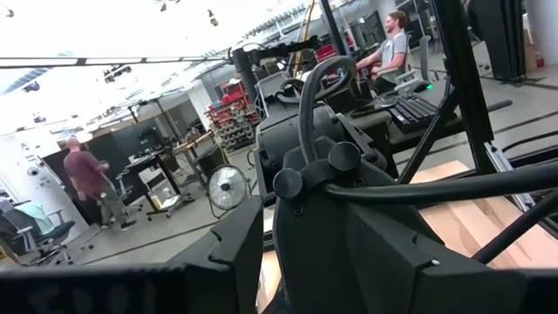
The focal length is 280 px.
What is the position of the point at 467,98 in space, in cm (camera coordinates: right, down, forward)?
(35.0, -11.5, 52.5)

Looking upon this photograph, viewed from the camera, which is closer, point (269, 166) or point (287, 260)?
point (287, 260)

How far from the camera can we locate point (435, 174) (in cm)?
71.9

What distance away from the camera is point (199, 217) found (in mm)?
3495

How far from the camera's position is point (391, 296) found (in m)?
0.070

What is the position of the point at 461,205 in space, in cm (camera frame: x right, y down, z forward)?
(37.6, 9.6, 58.4)

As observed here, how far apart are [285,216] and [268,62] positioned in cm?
98.8

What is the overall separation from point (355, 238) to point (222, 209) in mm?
3253

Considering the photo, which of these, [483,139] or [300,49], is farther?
[300,49]

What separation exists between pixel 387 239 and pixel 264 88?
301 mm

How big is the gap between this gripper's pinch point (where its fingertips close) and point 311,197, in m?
0.009

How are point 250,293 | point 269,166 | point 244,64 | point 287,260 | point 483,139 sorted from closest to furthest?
1. point 250,293
2. point 287,260
3. point 269,166
4. point 483,139
5. point 244,64

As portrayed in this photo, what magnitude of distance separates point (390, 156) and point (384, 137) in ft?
0.224

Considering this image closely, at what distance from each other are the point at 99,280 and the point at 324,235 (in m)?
0.090

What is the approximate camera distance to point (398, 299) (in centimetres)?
6.7

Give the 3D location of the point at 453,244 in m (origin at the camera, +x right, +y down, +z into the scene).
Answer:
(0.307, 0.152, 0.499)

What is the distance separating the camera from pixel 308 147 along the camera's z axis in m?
0.131

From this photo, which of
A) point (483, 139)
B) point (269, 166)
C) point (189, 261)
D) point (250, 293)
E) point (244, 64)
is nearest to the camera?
point (189, 261)

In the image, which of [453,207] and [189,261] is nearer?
[189,261]

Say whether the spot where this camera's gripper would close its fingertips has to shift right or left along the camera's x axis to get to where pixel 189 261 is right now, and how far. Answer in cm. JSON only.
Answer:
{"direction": "left", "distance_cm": 2.9}

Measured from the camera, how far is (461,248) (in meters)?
0.484

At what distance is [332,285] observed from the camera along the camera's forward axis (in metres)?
0.109

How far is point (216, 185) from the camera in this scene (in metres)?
3.203

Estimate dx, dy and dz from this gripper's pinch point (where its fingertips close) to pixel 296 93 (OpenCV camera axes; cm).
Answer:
(0.6, -9.0, 19.6)

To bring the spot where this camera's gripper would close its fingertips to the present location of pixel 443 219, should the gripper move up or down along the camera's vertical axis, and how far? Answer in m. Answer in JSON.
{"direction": "down", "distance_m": 0.102}

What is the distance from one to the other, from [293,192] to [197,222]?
11.443ft

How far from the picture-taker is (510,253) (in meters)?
0.438
